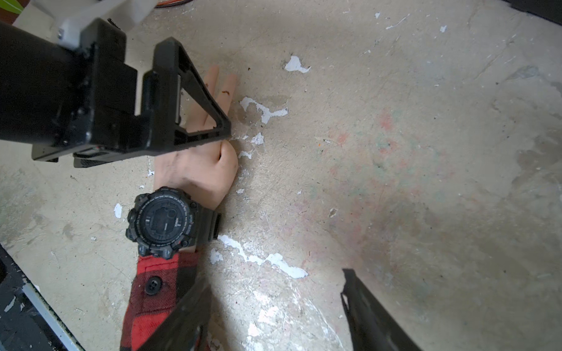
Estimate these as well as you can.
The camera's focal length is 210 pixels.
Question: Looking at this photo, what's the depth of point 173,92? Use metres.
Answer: 0.119 metres

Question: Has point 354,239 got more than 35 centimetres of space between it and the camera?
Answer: nope

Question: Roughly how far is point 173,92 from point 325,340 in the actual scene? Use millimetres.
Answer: 220 millimetres

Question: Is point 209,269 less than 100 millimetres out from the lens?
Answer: nope

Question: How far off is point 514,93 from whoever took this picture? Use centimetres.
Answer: 20.3 centimetres

